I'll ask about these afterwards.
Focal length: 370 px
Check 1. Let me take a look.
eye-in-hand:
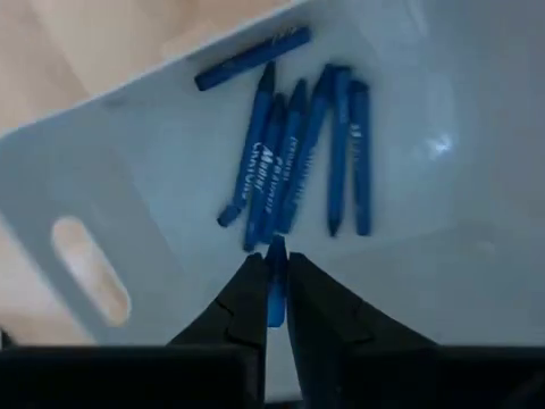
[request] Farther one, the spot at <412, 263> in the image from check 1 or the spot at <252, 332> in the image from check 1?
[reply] the spot at <412, 263> in the image from check 1
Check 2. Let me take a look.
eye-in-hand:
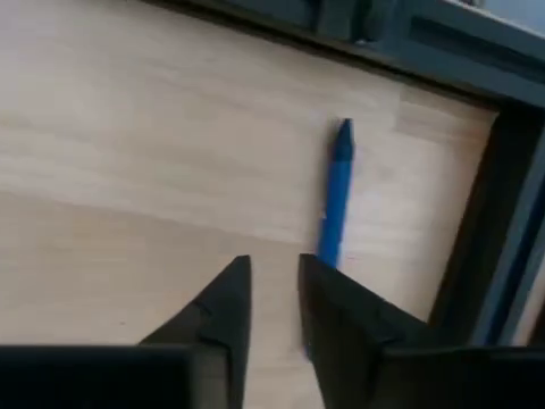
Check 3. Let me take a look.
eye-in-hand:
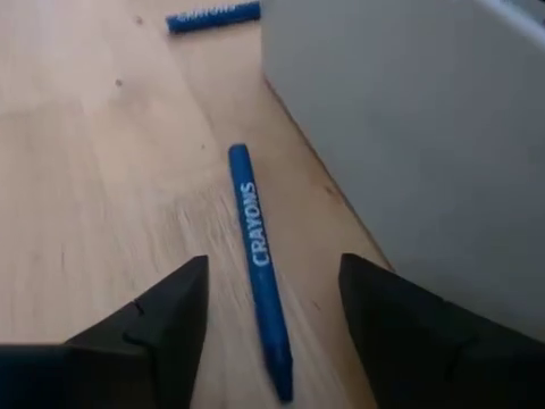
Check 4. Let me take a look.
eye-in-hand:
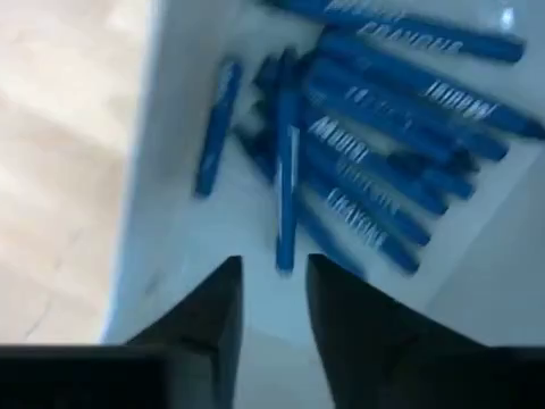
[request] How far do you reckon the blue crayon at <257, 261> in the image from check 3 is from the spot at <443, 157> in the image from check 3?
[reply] 5.1 centimeters
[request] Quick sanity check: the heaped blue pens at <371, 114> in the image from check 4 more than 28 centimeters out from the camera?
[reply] no
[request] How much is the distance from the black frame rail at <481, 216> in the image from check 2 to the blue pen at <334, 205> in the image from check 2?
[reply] 6.0 centimeters
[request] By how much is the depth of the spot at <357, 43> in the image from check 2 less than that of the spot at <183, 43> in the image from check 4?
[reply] 2.2 centimeters
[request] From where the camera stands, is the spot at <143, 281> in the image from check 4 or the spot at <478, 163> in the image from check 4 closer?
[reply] the spot at <478, 163> in the image from check 4
